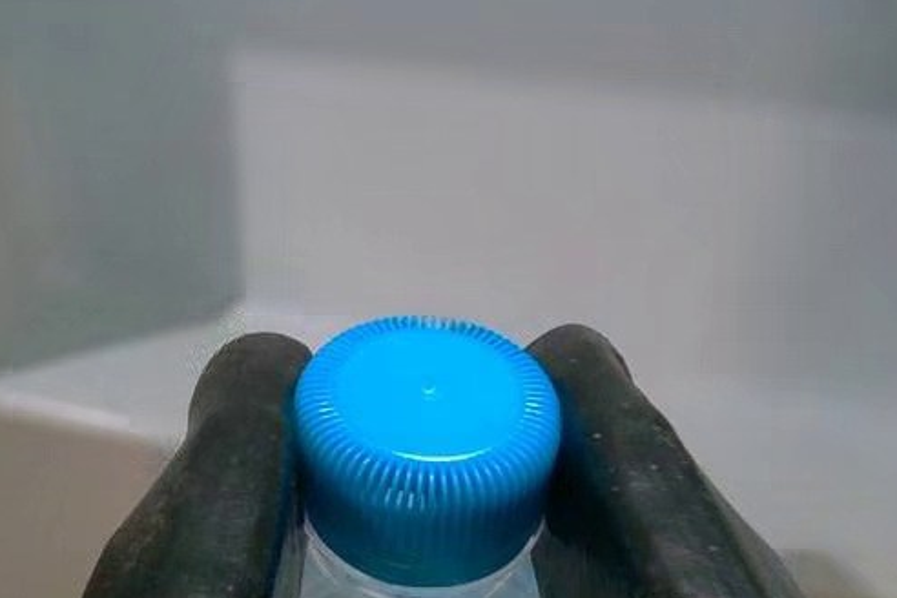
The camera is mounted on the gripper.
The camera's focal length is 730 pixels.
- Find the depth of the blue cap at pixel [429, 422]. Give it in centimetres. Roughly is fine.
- around 8 cm
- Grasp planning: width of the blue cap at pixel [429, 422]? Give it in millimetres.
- around 26 mm
